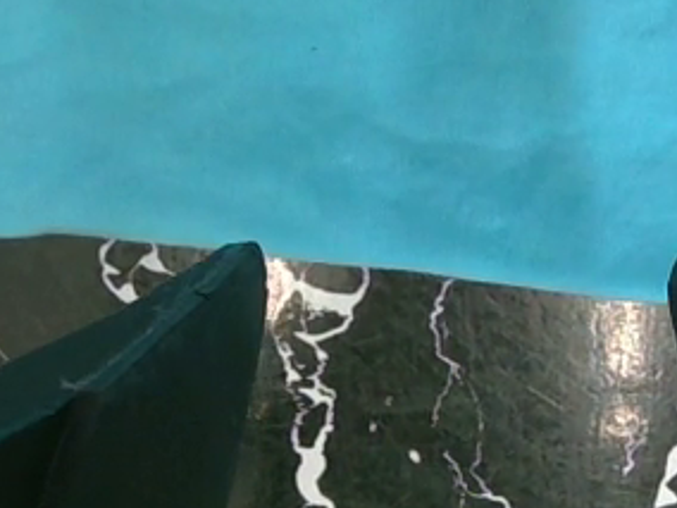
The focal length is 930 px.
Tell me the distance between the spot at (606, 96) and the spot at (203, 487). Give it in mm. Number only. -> 159
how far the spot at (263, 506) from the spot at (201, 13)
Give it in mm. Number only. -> 145
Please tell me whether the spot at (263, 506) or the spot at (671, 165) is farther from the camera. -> spot at (263, 506)
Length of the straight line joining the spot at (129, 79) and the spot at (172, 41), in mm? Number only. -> 16
